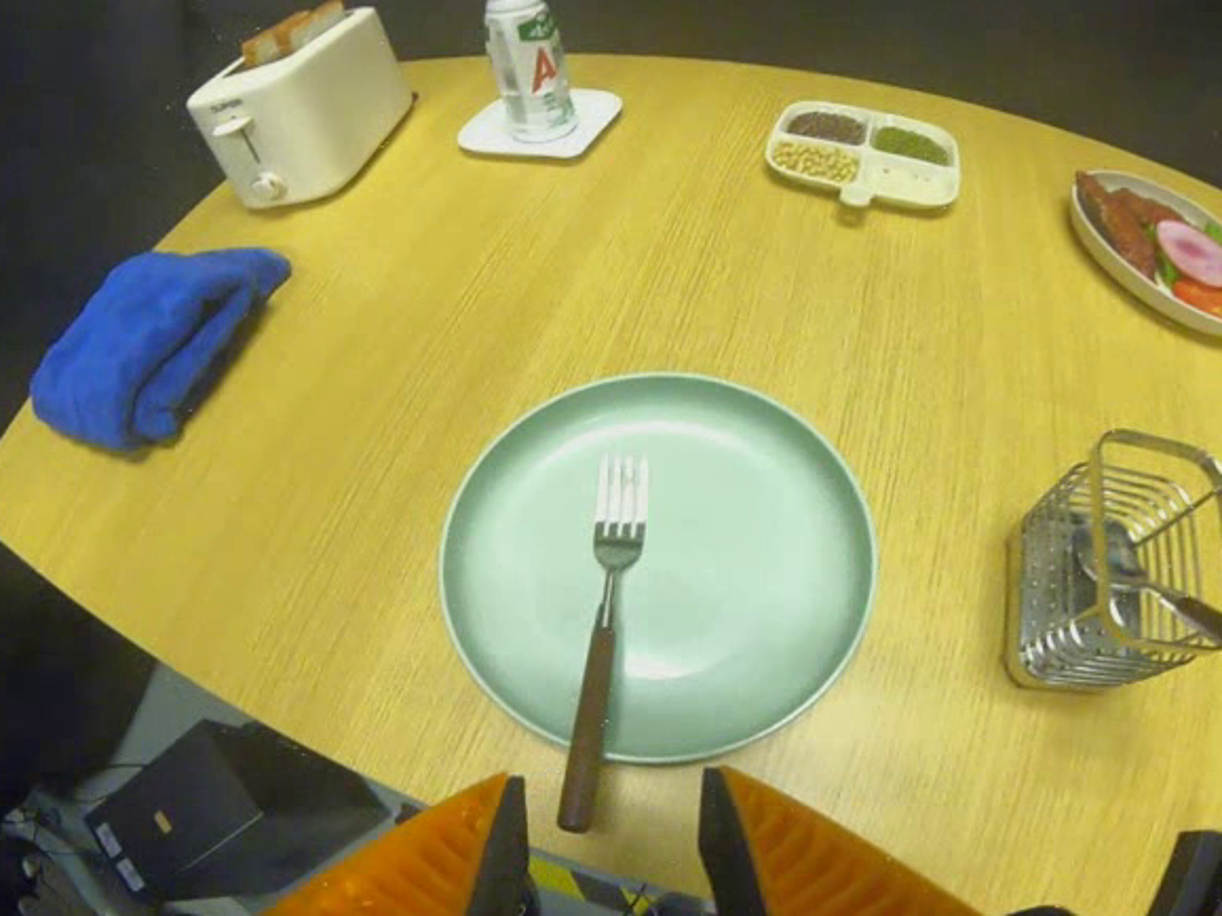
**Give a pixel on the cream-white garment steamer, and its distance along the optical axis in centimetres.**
no cream-white garment steamer in view

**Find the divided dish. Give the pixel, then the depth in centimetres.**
(864, 155), 46.8 centimeters

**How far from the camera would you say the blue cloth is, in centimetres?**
~38.9 centimeters

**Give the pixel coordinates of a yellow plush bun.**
no yellow plush bun in this image

